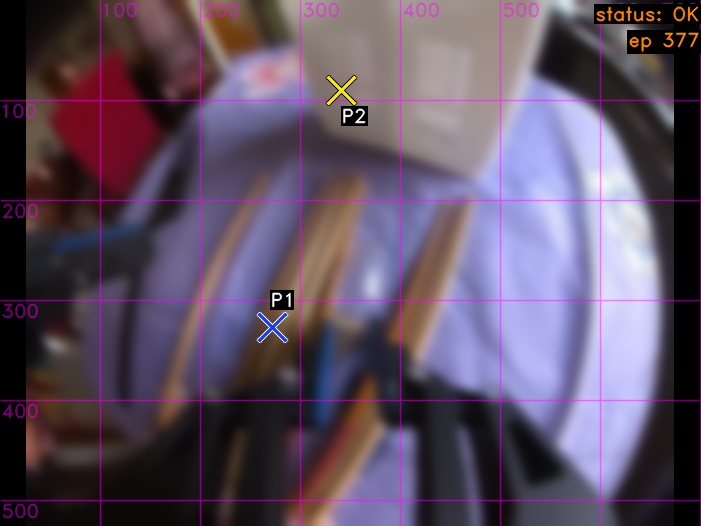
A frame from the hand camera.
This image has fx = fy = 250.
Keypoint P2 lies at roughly 132 millimetres from the camera.
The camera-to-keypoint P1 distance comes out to 139 millimetres.
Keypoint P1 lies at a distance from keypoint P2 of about 154 millimetres.
